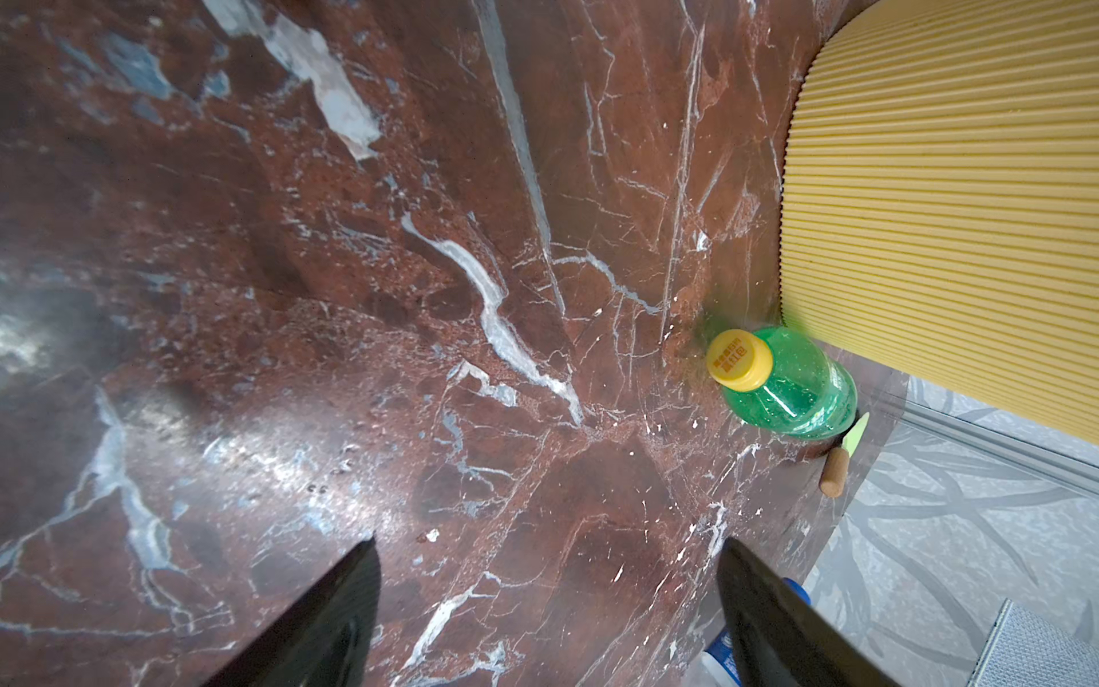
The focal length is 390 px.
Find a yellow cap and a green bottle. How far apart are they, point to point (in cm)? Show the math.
Yellow cap: pixel (738, 356), depth ≈ 20.6 cm
Green bottle: pixel (787, 390), depth ≈ 22.5 cm
Gap in the image plane ≈ 4.3 cm
Depth gap = 22.5 - 20.6 = 1.9 cm
Straight-line distance = √(gap in the image plane² + depth gap²) = √(4.3² + 1.9²) = 4.7 cm
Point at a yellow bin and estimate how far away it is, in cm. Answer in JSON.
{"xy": [940, 182], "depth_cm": 18.2}
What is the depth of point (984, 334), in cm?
19.2
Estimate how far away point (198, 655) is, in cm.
12.7
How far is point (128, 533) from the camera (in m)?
0.107
